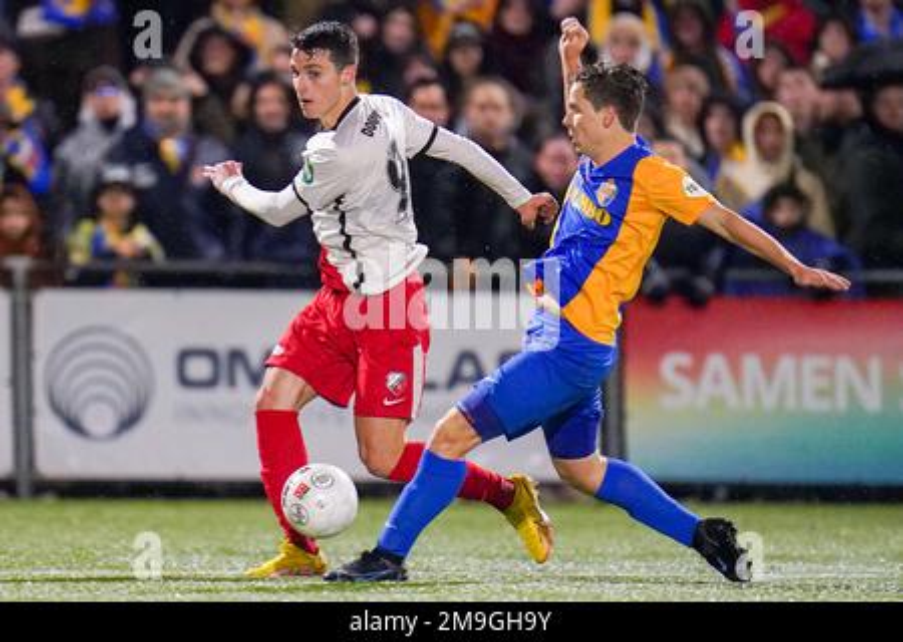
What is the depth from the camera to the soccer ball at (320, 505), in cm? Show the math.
Edge pixels: (281, 500), (358, 500)
Actual span across the view ≈ 28.9 cm
Span in pixels = 358 − 281 = 77 px
Focal length ≈ 2220 px
Distance from the camera = focal length × actual span ÷ span in pixels = 2220 × 28.9 ÷ 77 = 833.2 cm
